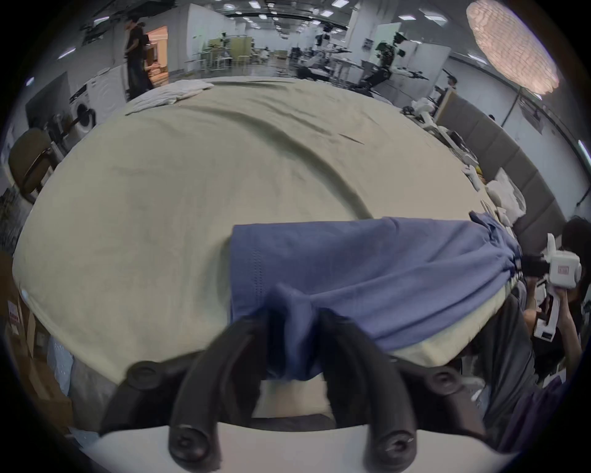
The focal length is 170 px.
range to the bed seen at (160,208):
6 in
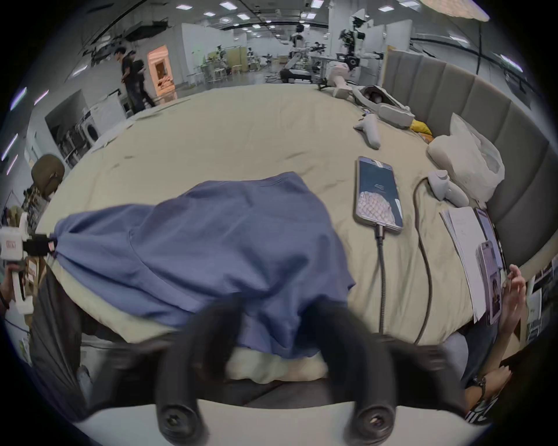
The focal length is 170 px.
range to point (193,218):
9 in
